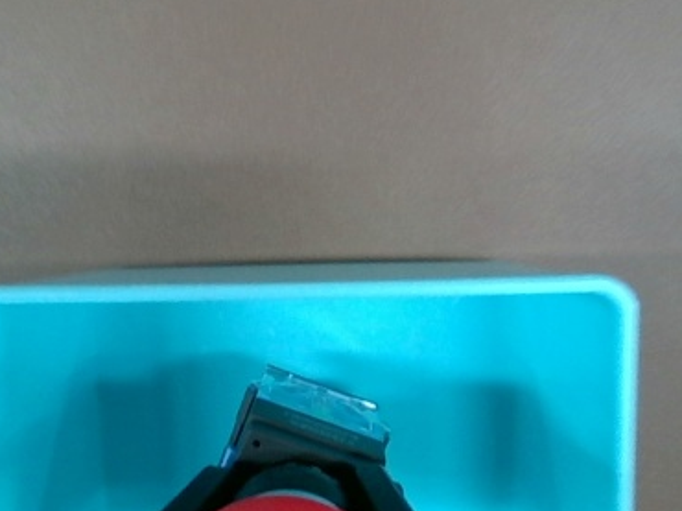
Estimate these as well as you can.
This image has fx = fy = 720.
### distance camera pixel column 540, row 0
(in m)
0.202 m

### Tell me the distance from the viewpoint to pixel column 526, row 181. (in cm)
20.8 cm

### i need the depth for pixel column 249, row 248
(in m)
0.212 m

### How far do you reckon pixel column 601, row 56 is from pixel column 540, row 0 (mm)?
24 mm

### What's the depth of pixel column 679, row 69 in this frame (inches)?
8.0 in

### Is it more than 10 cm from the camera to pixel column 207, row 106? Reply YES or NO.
YES

